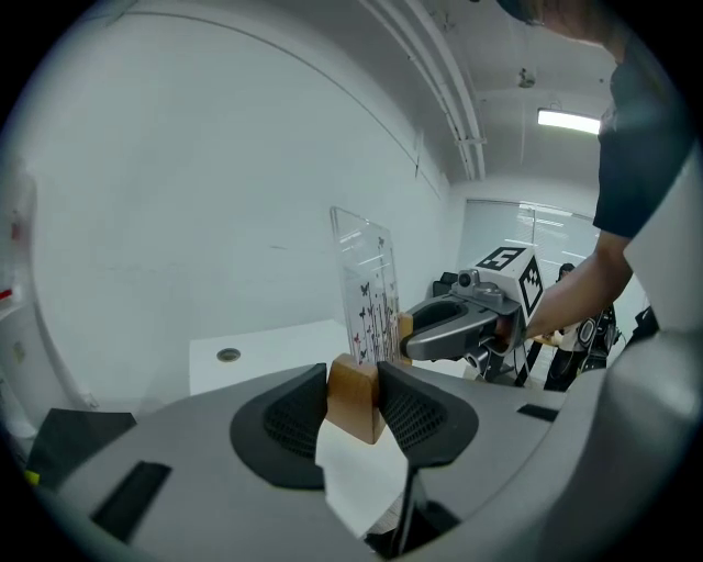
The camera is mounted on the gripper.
[request] Straight-line distance, point (281, 329) to point (275, 234)? Use centimetres. Tell me briefly.
[reply] Estimated: 42.3 cm.
[request] Say the depth of point (281, 329). Use centimetres. Tell me briefly.
[reply] 61.2 cm.
[request] How far back from the lens is point (275, 234)? Use centimetres. Tell me briefly.
[reply] 70.1 cm.
[request] Is distance camera to point (330, 426) smaller than 55 cm?
[reply] yes
[request] Who's farther from the camera here, point (442, 180) or point (323, 248)? Answer in a sentence.
[reply] I think point (442, 180).
